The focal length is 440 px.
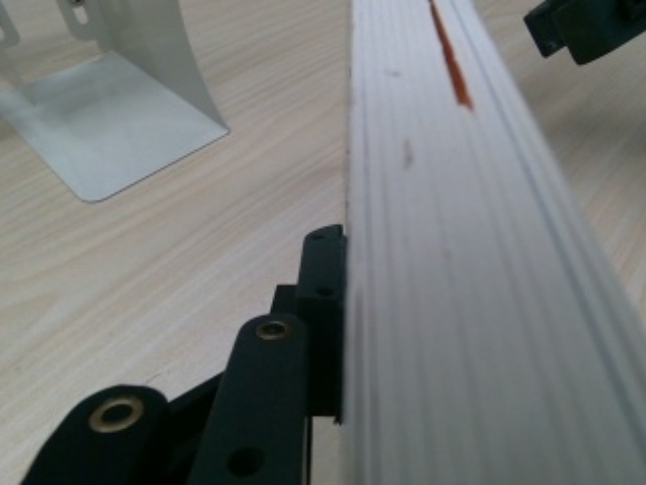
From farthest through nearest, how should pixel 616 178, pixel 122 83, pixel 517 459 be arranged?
pixel 122 83 → pixel 616 178 → pixel 517 459

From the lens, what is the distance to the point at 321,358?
0.285 ft

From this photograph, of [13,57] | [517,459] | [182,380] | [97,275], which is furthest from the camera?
[13,57]

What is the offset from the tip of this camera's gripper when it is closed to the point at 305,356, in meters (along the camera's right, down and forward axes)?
(-0.017, 0.013, -0.036)

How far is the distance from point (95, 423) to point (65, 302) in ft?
0.431

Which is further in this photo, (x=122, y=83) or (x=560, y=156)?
(x=122, y=83)

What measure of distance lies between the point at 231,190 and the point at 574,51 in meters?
0.157

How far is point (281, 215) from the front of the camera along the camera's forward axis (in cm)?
20.5

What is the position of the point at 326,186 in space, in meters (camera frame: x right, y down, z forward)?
(0.002, -0.028, 0.218)

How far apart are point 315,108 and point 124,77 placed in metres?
0.130

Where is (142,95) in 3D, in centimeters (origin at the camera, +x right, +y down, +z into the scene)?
(-11.2, -9.1, 27.3)

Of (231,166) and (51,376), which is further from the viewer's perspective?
(231,166)

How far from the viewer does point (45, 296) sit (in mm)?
177

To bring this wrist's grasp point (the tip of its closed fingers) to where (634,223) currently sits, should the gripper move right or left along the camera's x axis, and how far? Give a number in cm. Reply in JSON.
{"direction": "right", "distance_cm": 13.2}

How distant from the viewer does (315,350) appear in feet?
0.286

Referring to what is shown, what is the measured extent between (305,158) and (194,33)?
177 millimetres

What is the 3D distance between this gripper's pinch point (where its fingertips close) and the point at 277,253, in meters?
0.085

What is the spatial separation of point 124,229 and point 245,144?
0.079m

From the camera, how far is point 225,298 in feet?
0.573

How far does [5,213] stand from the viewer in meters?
0.208

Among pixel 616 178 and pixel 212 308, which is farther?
pixel 616 178

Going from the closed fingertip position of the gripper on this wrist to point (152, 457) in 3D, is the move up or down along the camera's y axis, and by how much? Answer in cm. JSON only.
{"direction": "down", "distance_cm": 2.4}

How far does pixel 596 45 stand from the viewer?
153 mm

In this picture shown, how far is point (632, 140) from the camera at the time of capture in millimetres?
242

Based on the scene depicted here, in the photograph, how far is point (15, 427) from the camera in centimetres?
14.3

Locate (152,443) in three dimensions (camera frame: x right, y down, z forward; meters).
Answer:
(-0.024, 0.028, 0.062)

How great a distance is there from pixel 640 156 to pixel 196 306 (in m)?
0.242
